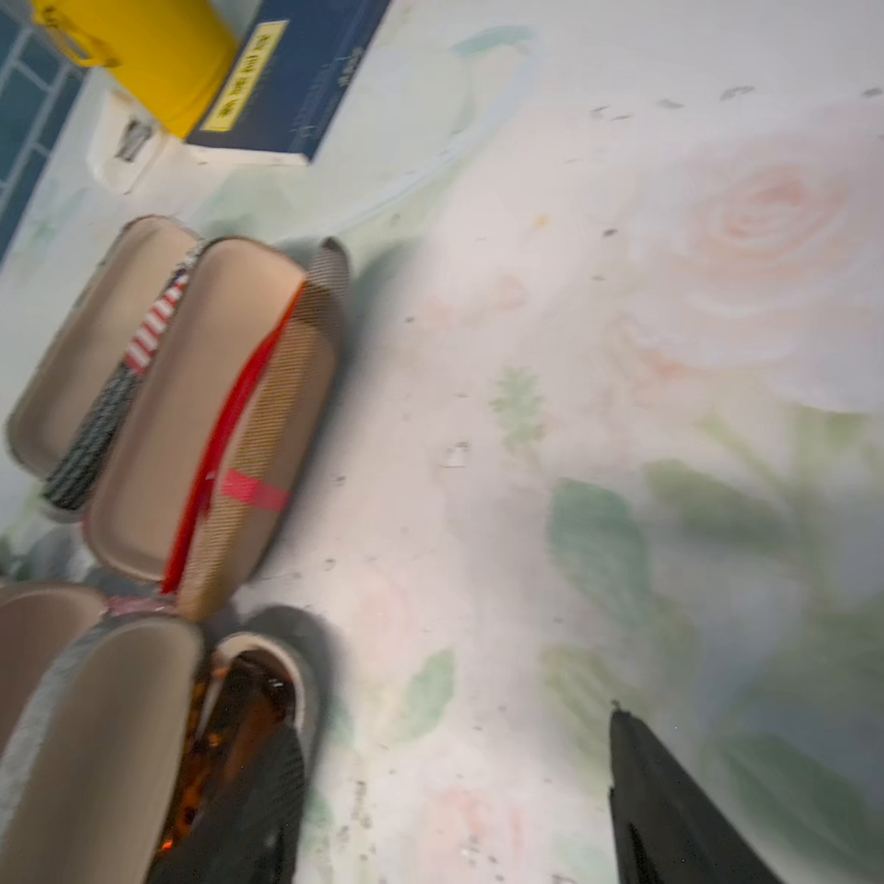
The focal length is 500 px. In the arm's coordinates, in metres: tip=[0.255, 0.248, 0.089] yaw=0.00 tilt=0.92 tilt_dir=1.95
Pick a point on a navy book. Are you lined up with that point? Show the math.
Navy book: pixel (267, 118)
Where the gripper would land if lowered straight down: (559, 704)
Gap right in the image ≈ -0.167 m
Gap up in the image ≈ 0.325 m
Image right, in the arm's axes = (cos(yaw), sin(yaw)) = (cos(0.00), sin(0.00)) = (1.000, 0.000)
Image up, in the arm's axes = (-sin(yaw), cos(yaw)) = (0.000, 1.000)
Move = gap right · image right + gap up · image up = -0.167 · (1.000, 0.000) + 0.325 · (0.000, 1.000) = (-0.167, 0.325) m
New position = tip + move = (0.255, 0.248) + (-0.167, 0.325) = (0.088, 0.573) m
Length of the move = √((-0.167)² + 0.325²) = 0.365 m
Lined up (within 0.02 m)? 0.365 ≥ 0.02, so no
